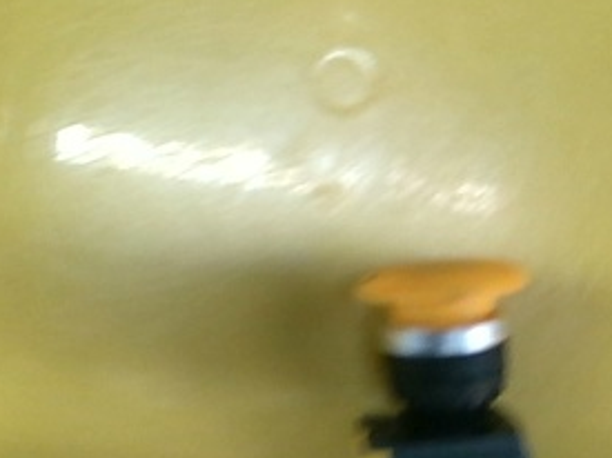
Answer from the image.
What's the range from the camera to the spot at (141, 127) in centimetres? Answer: ~21.6 cm
Estimate the camera's range to the spot at (526, 67). Use centimetres. Answer: ~21.7 cm
camera to the spot at (125, 247) distance pls
Use centimetres. Answer: ~21.6 cm
How far from the camera would you say the spot at (383, 423) is in centimetres? Answer: ~20.6 cm
What distance separates the spot at (130, 327) from the camera in centimetres? Answer: ~21.6 cm
How far away from the viewer does the spot at (292, 61) sit in centimetres? Answer: ~21.7 cm
